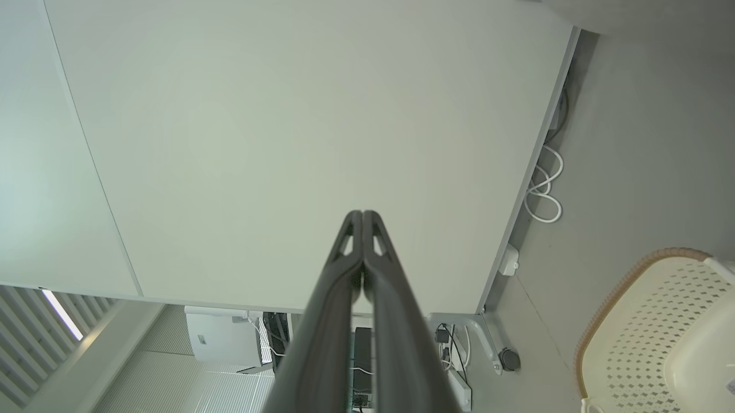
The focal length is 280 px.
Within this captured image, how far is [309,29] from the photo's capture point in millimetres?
576

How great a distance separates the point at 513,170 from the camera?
72.6 centimetres

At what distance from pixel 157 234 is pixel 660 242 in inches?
46.66

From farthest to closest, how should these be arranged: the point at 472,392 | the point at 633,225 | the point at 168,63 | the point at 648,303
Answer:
1. the point at 472,392
2. the point at 168,63
3. the point at 633,225
4. the point at 648,303

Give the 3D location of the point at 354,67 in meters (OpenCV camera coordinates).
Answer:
(-0.025, -0.302, 0.611)

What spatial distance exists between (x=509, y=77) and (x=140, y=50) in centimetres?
81.2

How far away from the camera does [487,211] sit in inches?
30.91

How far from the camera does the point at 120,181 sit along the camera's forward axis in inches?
28.99

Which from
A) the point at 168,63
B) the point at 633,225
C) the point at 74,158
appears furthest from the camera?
the point at 74,158

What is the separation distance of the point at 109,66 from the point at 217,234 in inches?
18.81

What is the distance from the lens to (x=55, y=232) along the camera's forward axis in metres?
0.827

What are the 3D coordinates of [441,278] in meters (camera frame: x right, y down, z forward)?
(0.246, 0.239, 0.905)

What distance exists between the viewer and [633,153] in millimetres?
509

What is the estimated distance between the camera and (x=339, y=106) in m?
0.651

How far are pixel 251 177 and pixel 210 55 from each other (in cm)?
29.1

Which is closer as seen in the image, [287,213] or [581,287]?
[581,287]

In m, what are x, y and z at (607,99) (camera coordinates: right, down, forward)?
(0.512, -0.223, 0.568)

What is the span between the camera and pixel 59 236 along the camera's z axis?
32.90 inches

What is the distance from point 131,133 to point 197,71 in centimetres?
24.7

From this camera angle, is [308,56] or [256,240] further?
[256,240]

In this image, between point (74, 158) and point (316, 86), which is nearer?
point (316, 86)

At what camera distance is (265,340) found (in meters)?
1.105

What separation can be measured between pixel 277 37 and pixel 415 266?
0.709 m
